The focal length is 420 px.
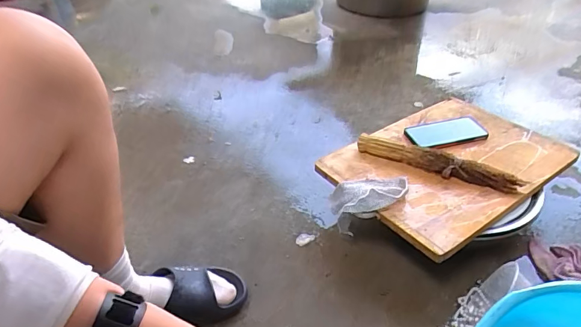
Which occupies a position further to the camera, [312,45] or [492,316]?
[312,45]

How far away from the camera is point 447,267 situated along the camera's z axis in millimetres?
794

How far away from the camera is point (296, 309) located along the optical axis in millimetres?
752

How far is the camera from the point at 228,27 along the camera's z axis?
186.7 centimetres

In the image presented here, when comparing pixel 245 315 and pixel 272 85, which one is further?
pixel 272 85

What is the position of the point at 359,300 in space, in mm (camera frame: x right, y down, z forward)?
(125, 249, 762)

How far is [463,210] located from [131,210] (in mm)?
701

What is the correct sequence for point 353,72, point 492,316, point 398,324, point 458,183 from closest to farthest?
1. point 492,316
2. point 398,324
3. point 458,183
4. point 353,72

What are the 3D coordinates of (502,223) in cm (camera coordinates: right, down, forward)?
(37.3, 10.5, 73.8)

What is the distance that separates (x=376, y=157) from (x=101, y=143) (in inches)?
22.52

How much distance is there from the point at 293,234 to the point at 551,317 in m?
0.47

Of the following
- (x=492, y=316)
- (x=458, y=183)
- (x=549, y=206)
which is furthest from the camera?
(x=549, y=206)

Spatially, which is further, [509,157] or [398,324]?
[509,157]

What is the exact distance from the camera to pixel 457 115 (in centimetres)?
100.0

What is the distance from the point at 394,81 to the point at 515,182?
2.336 feet

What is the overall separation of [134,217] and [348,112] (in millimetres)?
671

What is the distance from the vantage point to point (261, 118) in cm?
122.3

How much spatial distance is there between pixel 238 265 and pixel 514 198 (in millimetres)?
530

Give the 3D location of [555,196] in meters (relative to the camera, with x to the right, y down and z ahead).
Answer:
(0.606, 0.076, 0.960)

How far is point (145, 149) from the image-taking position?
43.20 inches

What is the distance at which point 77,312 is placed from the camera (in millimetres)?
350

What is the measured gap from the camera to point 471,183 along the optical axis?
0.80 metres

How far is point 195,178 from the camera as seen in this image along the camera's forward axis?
1031 mm
